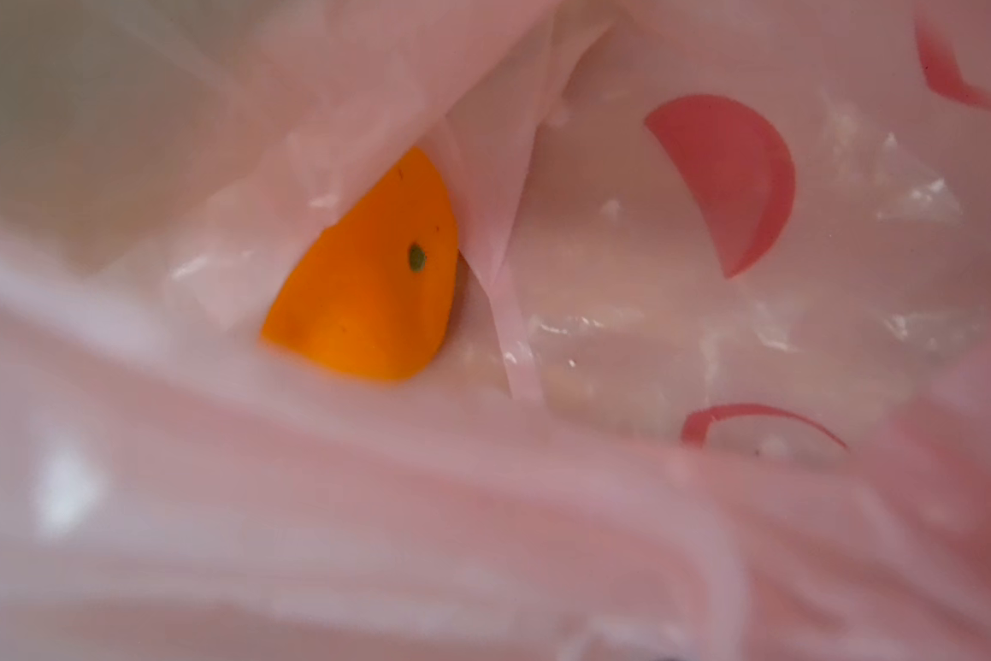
The orange is positioned to the gripper's left.
The fingertips would come level with the orange after a forward move of 8 centimetres.
As shown by the wrist cam, the gripper reaches the orange in aim by moving up.
